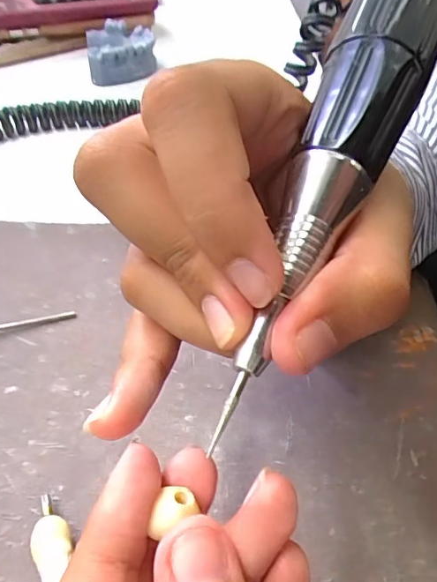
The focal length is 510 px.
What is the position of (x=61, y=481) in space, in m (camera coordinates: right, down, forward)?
(-0.054, 0.066, 0.169)

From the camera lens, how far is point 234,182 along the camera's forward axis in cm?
9.4

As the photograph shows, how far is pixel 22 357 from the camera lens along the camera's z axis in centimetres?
20.4

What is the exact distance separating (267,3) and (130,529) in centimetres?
78.4

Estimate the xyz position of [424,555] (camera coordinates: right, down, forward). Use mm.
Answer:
(67, 87, 165)

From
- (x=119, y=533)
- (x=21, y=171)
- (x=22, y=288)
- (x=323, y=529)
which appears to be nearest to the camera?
(x=119, y=533)

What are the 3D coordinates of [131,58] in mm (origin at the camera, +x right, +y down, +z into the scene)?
(-66, -177, 390)

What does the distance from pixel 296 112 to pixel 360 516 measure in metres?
0.133

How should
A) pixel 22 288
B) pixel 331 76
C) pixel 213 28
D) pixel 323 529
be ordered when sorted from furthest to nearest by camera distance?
pixel 213 28, pixel 22 288, pixel 323 529, pixel 331 76

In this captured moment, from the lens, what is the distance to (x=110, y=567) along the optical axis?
9.0cm

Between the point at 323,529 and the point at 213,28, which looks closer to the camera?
the point at 323,529

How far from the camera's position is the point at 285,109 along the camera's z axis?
0.126 meters

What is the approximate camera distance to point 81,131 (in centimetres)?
34.1

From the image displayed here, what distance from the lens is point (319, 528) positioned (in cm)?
16.8

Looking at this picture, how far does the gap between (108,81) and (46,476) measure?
0.308 metres

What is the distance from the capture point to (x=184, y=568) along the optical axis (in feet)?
0.299

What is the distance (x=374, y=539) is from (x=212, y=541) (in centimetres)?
9.7

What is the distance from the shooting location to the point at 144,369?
0.119 meters

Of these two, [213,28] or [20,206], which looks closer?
[20,206]

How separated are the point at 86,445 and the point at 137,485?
0.089 metres

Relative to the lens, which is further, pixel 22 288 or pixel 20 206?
pixel 20 206

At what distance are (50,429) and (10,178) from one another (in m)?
0.210

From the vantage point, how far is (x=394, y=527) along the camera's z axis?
17.1 centimetres
